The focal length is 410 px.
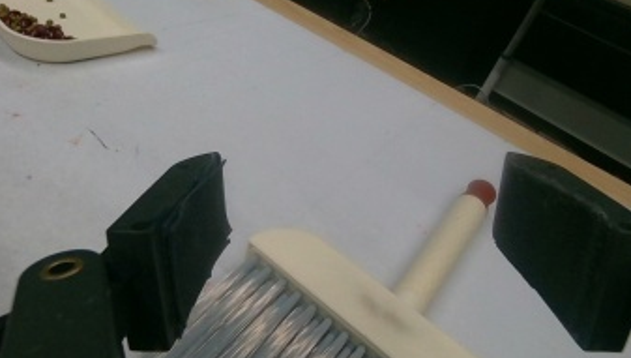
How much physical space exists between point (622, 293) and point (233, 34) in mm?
414

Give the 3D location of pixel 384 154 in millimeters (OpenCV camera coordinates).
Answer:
(57, -20, 332)

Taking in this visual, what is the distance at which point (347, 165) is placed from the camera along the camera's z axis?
309 millimetres

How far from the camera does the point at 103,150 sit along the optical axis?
0.259 meters

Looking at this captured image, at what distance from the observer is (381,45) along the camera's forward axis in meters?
1.983

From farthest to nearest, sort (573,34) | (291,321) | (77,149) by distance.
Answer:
(573,34)
(77,149)
(291,321)

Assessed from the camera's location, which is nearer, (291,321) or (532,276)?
(532,276)

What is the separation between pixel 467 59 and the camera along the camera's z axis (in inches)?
64.65

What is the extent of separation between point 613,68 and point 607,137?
0.262 metres

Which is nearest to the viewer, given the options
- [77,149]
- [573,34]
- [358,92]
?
[77,149]

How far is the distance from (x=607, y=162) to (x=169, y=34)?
177.0 cm

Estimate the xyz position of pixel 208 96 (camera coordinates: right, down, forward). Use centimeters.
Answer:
(-8.6, -6.7, 33.0)

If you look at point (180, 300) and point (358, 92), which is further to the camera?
point (358, 92)

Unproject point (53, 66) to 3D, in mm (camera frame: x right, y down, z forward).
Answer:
(-197, -85, 308)

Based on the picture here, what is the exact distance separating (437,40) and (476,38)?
19.0 cm

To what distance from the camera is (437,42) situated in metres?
1.730

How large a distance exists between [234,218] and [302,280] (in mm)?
69

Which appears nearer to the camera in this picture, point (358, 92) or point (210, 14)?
point (358, 92)

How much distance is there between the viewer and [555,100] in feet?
4.913

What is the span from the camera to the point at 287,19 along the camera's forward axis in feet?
1.587

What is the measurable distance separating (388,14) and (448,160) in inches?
68.40

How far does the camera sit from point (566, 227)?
0.248 ft

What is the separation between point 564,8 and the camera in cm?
133.3
